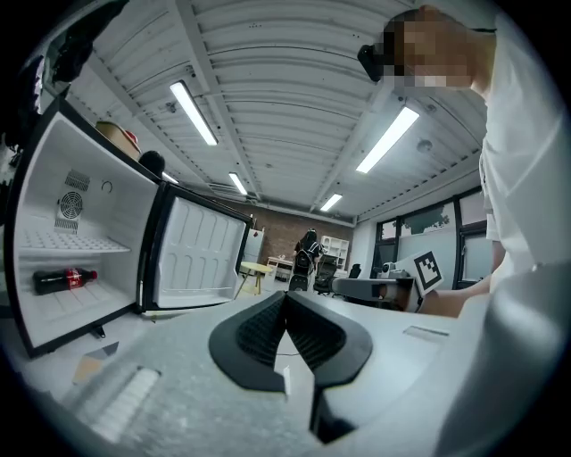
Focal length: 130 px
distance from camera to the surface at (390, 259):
3.2m.
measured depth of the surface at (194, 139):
2.4m.
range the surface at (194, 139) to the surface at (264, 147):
1.7m.
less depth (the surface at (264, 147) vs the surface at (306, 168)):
The surface at (264, 147).
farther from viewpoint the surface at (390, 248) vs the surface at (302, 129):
The surface at (390, 248).
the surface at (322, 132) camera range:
1.8m.
